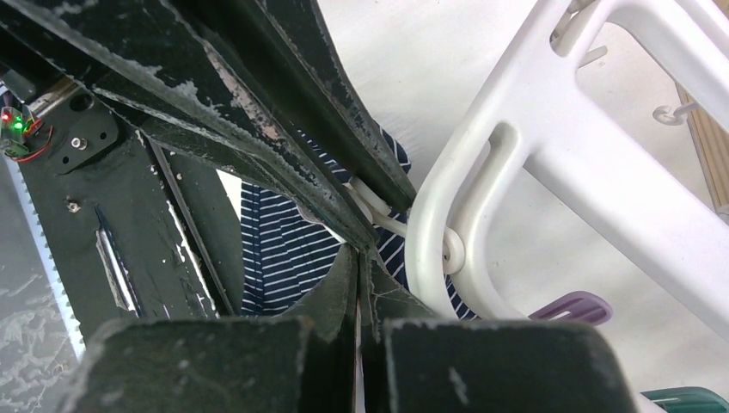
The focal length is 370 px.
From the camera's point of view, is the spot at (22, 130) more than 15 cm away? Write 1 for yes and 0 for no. 1
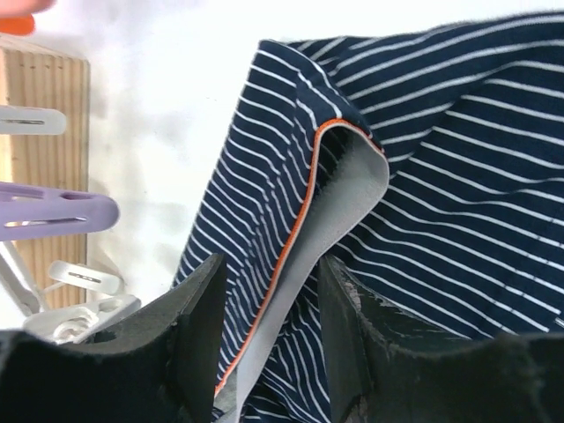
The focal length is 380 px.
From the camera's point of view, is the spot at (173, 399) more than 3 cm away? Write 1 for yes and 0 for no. 1
